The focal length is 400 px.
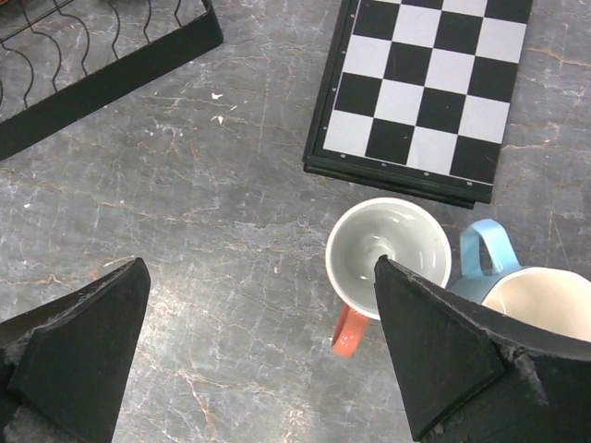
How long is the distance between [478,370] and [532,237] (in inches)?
13.25

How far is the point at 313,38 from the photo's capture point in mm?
399

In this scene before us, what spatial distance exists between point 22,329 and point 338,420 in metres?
0.333

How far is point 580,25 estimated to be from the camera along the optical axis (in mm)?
388

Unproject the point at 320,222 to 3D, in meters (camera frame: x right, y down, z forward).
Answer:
(0.023, 0.001, 0.378)

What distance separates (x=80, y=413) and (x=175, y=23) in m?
0.412

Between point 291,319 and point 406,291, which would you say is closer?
point 406,291

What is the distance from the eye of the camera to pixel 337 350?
0.948 ft

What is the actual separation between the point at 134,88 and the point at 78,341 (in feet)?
1.145

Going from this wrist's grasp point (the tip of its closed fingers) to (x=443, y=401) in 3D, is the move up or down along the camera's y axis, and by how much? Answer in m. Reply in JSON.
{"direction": "down", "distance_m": 0.025}

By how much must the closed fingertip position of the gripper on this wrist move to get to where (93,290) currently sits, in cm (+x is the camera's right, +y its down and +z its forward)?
(-4.2, 0.2, -4.4)

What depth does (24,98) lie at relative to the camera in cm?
38.3

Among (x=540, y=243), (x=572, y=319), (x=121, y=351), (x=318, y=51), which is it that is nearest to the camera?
(x=121, y=351)

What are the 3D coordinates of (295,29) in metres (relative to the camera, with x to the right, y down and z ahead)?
(0.000, -0.193, 0.401)

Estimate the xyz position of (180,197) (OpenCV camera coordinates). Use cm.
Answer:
(-11.4, -2.3, 38.7)

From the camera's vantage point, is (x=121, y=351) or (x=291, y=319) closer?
(x=121, y=351)

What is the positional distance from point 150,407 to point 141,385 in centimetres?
2.2

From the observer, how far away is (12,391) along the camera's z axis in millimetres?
65

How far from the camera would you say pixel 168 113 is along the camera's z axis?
0.397 meters

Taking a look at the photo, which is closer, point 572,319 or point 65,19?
point 572,319

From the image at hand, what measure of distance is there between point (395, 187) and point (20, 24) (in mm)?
431

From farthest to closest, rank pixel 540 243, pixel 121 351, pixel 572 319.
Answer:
1. pixel 540 243
2. pixel 572 319
3. pixel 121 351

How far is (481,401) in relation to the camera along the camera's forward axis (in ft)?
0.261

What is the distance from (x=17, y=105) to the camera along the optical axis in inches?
15.88

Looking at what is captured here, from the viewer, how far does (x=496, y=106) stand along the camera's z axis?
34.5cm

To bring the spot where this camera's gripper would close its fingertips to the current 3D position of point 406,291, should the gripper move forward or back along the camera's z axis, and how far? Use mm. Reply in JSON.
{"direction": "back", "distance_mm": 30}

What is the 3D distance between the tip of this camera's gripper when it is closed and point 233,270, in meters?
0.234
